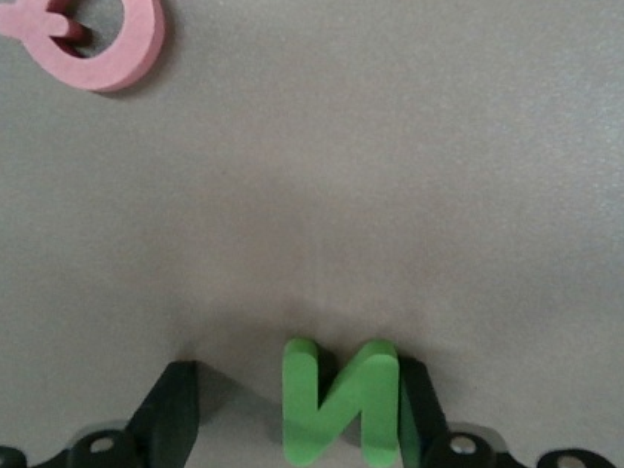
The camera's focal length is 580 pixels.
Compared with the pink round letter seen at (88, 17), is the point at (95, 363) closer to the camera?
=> No.
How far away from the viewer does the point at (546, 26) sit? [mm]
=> Around 131mm.
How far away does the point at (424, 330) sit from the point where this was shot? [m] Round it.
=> Around 0.15m.
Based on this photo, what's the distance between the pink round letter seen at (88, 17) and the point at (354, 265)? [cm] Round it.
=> Around 9cm.
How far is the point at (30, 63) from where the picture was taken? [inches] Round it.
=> Around 6in.
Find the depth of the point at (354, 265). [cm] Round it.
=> Around 15cm.
